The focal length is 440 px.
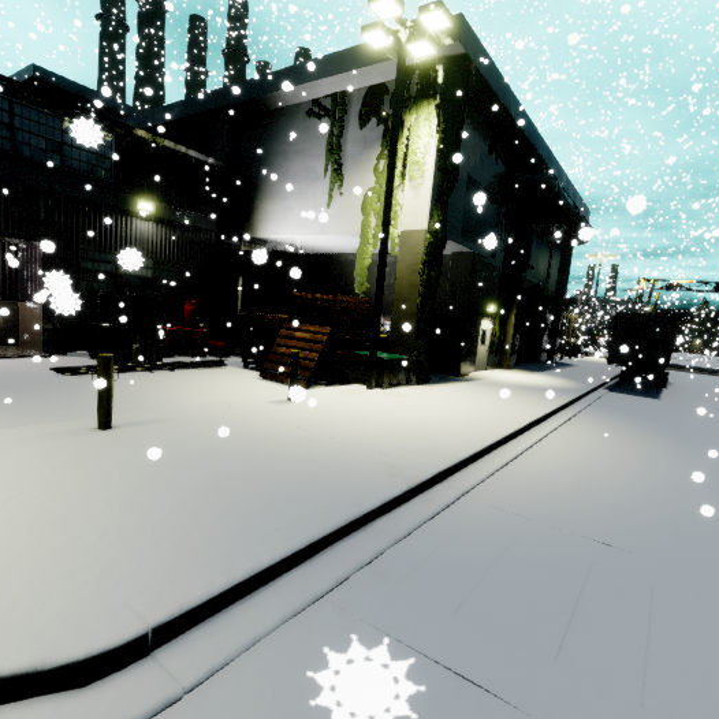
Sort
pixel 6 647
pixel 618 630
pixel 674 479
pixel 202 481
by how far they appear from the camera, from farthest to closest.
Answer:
pixel 674 479 → pixel 202 481 → pixel 618 630 → pixel 6 647

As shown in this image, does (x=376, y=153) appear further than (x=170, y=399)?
Yes

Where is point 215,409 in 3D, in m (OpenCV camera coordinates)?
(-2.86, 1.01, 8.90)

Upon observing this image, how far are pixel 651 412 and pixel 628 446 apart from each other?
6.47m

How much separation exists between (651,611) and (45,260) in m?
17.0

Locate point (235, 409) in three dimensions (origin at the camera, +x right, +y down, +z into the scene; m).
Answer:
(-2.50, 1.03, 9.06)

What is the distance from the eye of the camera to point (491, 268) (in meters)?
19.7

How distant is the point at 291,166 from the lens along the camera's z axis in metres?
17.6

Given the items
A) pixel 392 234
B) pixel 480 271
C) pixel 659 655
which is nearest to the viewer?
pixel 659 655

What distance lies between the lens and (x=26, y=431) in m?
6.67

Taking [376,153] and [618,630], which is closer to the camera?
[618,630]

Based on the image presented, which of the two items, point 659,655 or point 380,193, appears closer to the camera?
point 659,655

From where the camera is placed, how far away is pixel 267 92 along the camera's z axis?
16.9m

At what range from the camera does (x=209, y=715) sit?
8.56 feet

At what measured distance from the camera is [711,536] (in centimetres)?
547

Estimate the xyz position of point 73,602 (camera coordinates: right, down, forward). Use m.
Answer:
(-1.99, 1.70, 3.13)

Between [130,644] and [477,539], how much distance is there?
11.6 ft

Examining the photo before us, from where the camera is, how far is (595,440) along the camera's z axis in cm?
1004

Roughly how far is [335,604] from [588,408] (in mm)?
13532

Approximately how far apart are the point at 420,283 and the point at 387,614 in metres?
11.2

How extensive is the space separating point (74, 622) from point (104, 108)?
1576 inches

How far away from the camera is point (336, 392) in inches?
463

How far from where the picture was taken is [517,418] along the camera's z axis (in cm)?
1035
